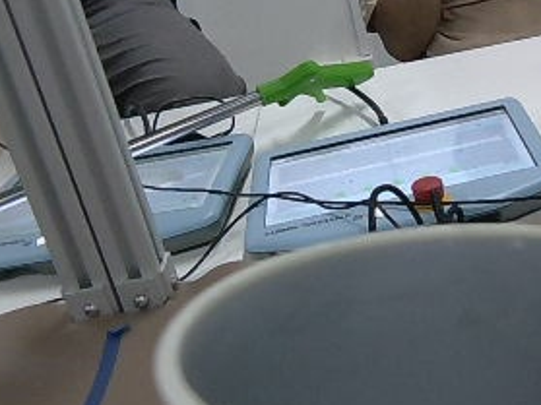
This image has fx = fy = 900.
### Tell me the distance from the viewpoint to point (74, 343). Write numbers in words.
Five hundred ninety-two millimetres.

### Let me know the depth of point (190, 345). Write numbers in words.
One hundred thirty-three millimetres.

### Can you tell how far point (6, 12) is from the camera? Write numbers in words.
Five hundred seventeen millimetres.

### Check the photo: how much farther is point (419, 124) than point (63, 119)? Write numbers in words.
Four hundred twenty-three millimetres.

